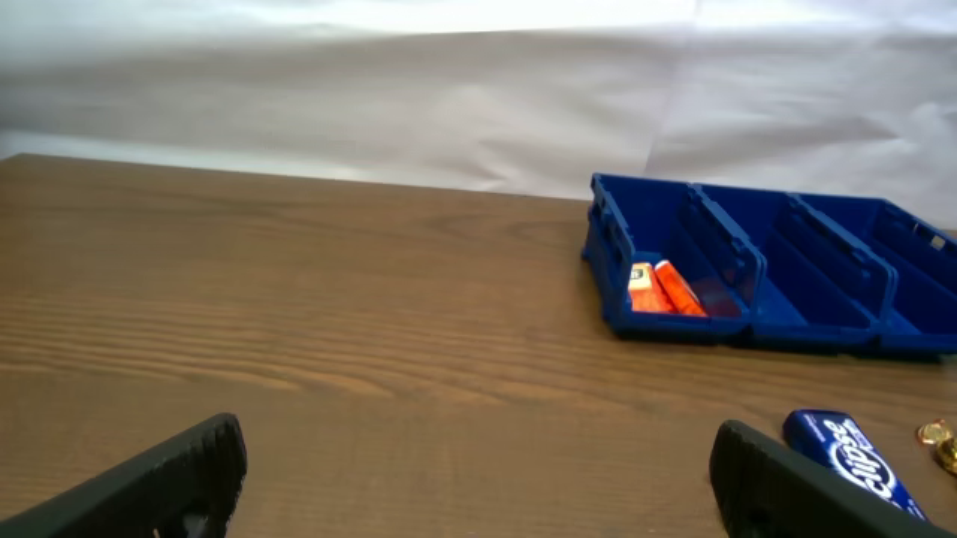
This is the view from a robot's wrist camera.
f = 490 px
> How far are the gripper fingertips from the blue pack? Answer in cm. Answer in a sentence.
The Euclidean distance from the gripper fingertips to the blue pack is 29.6cm.
